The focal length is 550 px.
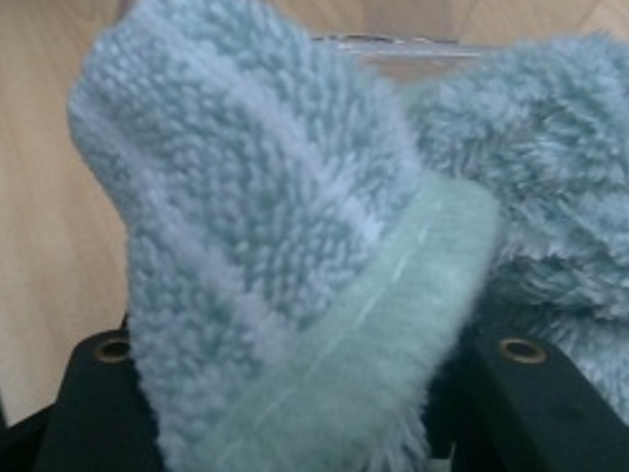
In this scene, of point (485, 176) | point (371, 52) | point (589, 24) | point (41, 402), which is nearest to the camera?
point (485, 176)

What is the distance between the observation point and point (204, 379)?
0.218 ft

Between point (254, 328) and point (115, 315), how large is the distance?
0.559 feet

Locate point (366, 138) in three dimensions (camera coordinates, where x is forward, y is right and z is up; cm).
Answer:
(8.0, 0.7, 1.4)

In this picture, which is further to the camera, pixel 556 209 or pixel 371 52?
pixel 371 52

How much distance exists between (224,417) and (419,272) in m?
0.03

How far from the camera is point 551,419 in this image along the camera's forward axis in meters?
0.07

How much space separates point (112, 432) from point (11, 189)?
0.724 ft

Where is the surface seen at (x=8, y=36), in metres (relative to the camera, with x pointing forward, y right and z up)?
(0.280, -0.167, 0.110)

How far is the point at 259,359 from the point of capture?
68 millimetres

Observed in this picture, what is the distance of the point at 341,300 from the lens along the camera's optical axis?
0.07 m

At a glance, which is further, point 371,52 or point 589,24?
point 589,24

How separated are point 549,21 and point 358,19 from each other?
0.11 meters

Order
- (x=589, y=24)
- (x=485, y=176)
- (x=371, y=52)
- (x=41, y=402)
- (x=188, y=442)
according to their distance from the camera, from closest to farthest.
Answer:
(x=188, y=442) < (x=485, y=176) < (x=41, y=402) < (x=371, y=52) < (x=589, y=24)

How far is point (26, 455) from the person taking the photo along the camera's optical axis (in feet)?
0.21

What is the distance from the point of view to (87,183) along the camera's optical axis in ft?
0.81

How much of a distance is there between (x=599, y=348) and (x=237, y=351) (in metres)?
0.07

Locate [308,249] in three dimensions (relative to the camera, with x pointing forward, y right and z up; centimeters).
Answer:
(7.2, -0.1, -0.2)

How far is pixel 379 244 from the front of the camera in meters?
0.08

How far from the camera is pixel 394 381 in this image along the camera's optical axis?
69mm

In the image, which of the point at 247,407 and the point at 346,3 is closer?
the point at 247,407

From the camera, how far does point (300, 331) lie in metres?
0.07
